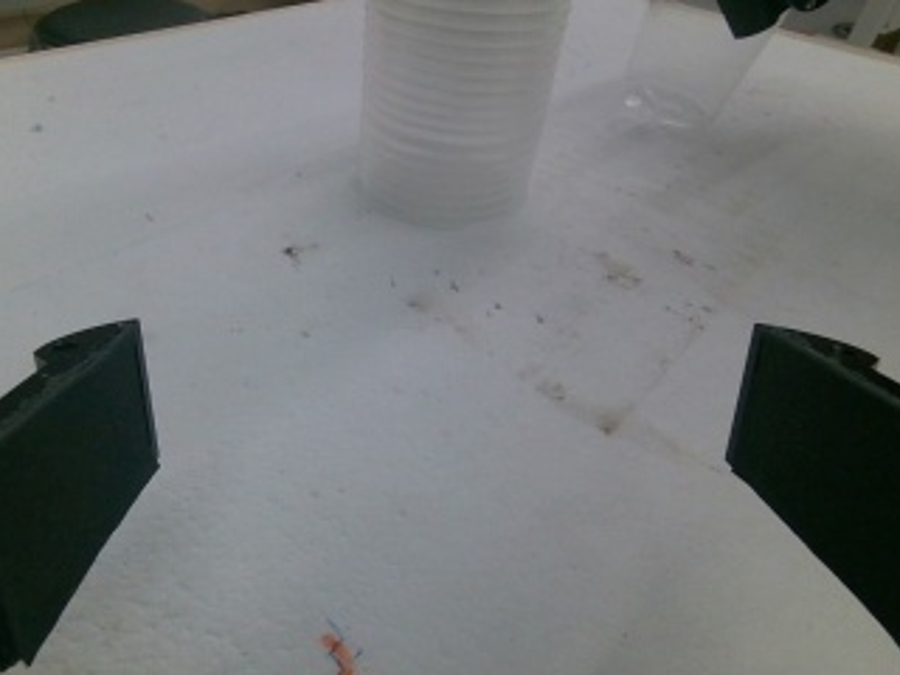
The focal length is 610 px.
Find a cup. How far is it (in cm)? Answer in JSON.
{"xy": [462, 54], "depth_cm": 19.2}
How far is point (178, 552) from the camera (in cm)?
12.9
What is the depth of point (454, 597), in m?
0.13
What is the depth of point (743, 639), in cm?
12.3
